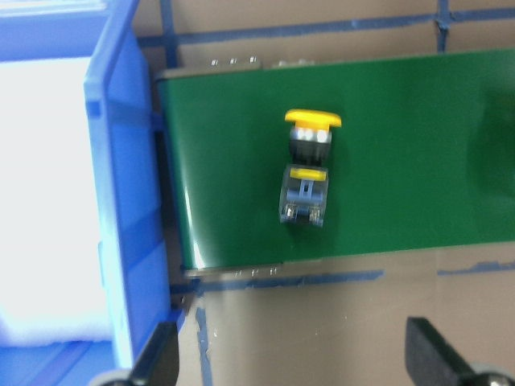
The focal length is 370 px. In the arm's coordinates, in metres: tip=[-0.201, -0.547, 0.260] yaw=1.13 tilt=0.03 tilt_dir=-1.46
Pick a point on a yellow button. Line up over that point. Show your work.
Yellow button: at (307, 173)
Spot straight below the gripper: (280, 240)
Error right in the image ≈ 0.021 m
Error up in the image ≈ 0.056 m
Image right, in the arm's axes = (cos(yaw), sin(yaw)) = (cos(1.13), sin(1.13)) = (0.427, 0.904)
Image up, in the arm's axes = (-sin(yaw), cos(yaw)) = (-0.904, 0.427)
Move = error right × image right + error up × image up = 0.021 × (0.427, 0.904) + 0.056 × (-0.904, 0.427) = (-0.042, 0.043) m
New position = tip + move = (-0.201, -0.547) + (-0.042, 0.043) = (-0.243, -0.504) m
Length of the move = √((-0.042)² + 0.043²) = 0.060 m
Already lined up (within 0.02 m)? 0.060 ≥ 0.02, so no
